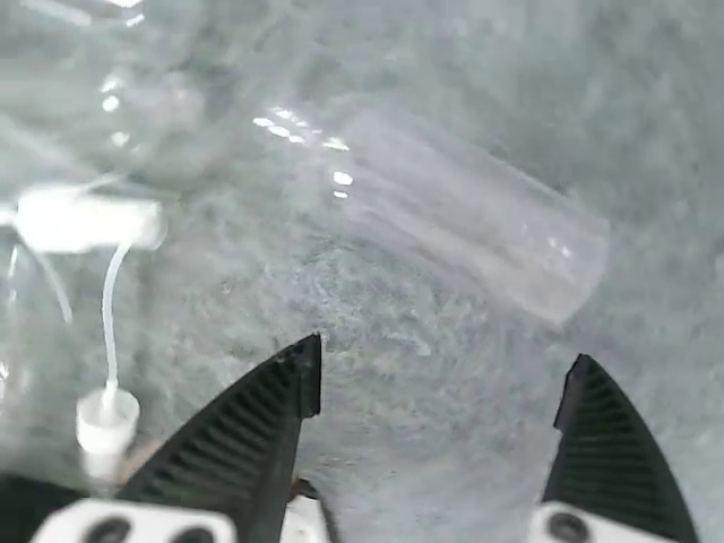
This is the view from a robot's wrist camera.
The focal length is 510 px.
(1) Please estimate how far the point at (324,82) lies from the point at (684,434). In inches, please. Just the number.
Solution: 8.2
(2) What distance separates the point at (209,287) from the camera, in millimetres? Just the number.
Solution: 197
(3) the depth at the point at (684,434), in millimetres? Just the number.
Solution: 221
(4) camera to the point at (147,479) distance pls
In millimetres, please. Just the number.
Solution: 84
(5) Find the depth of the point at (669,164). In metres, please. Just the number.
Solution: 0.181
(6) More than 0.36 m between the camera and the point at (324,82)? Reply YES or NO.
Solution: NO.
